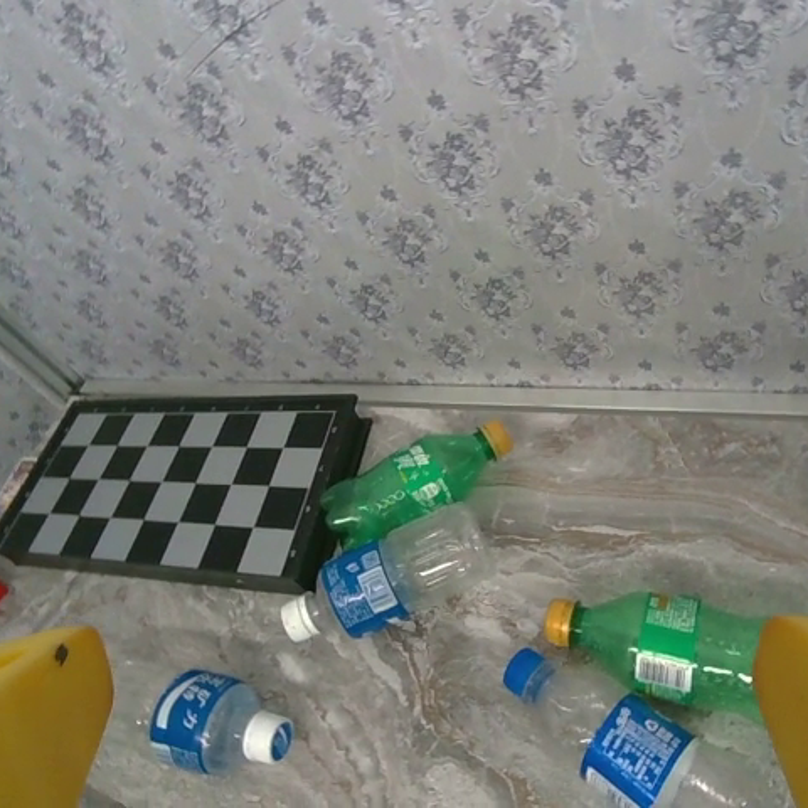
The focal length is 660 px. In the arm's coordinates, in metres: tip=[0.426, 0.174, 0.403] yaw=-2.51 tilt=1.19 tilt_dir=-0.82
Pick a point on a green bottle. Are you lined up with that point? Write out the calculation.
Green bottle: at (685, 652)
Spot straight below the gripper: below the picture
Offset right in the picture ~ 0.057 m
Offset up in the picture ~ 0.108 m
Picture right, in the arm's axes = (cos(yaw), sin(yaw)) = (cos(-2.51), sin(-2.51)) = (-0.807, -0.590)
Picture up, in the arm's axes = (-sin(yaw), cos(yaw)) = (0.590, -0.807)
Move = offset right * picture right + offset up * picture up = 0.057 * (-0.807, -0.590) + 0.108 * (0.590, -0.807) = (0.018, -0.121) m
Target = tip + move = (0.426, 0.174) + (0.018, -0.121) = (0.444, 0.053) m
Distance to move = sqrt(0.018**2 + (-0.121)**2) = 0.122 m
Lined up (within 0.02 m)? 0.122 >= 0.02, so no
